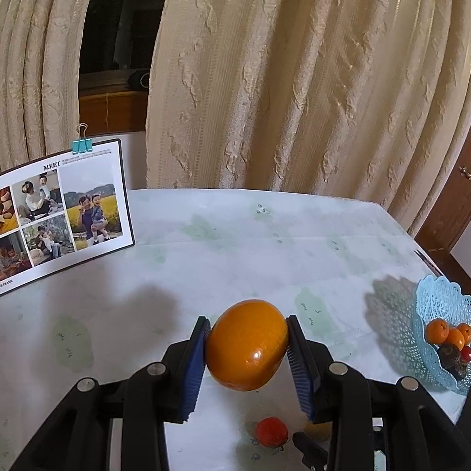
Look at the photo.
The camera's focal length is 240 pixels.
how wide would u say the large orange fruit at (246, 344) is
(A) 0.141 m
(B) 0.034 m
(C) 0.069 m
Answer: B
How far back from the lens is the large orange fruit at (246, 344)?
(A) 0.167 m
(B) 0.096 m
Answer: B
Could you estimate how far the red tomato at (270, 432) is from the camera?
(A) 0.159 m
(B) 0.279 m
(C) 0.090 m
Answer: A
The half-hidden small fruit at (437, 330) and the light blue lattice basket at (439, 298): which of them is farther from the lens?
(A) the light blue lattice basket
(B) the half-hidden small fruit
Answer: A
What is the direct line distance between the red tomato at (270, 432) and the light blue lattice basket at (439, 298)?
(A) 0.348 m
(B) 0.502 m
(C) 0.723 m
(D) 1.042 m
Answer: A
